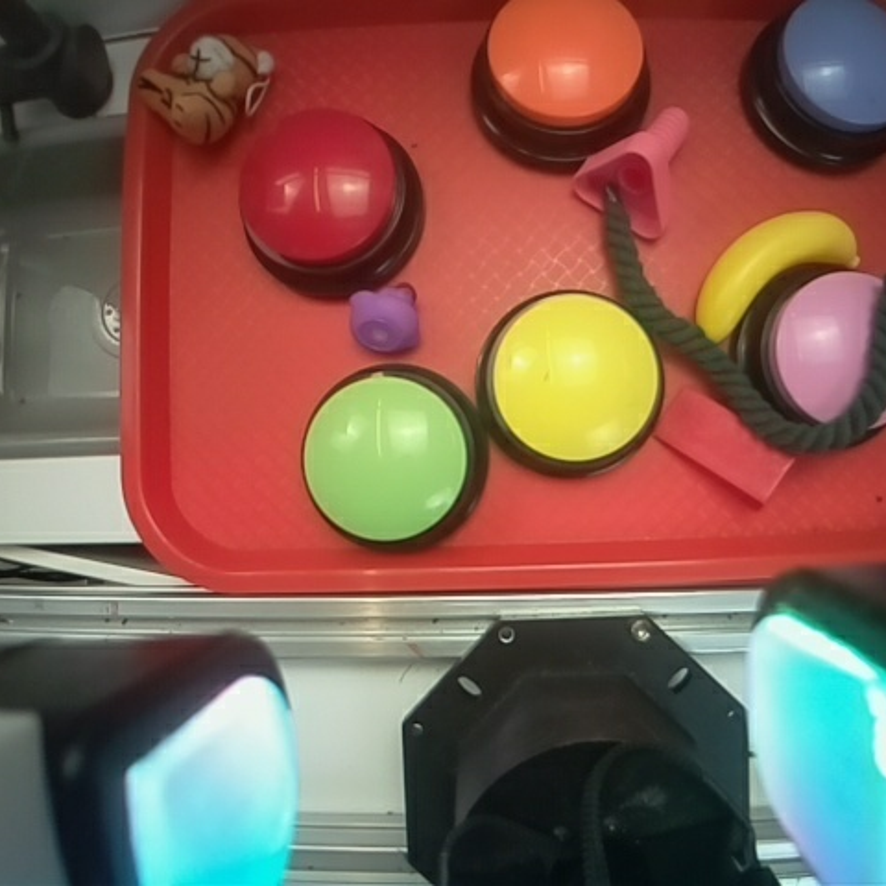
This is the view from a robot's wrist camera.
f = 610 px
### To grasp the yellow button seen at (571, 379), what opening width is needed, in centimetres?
roughly 8.2 cm

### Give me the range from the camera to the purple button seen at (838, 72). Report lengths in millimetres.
roughly 268 mm

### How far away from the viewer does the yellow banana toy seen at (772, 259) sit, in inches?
roughly 10.6 in

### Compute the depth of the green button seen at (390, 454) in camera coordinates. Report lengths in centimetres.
roughly 25.4 cm

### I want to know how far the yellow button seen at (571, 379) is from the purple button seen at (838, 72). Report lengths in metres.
roughly 0.194 m

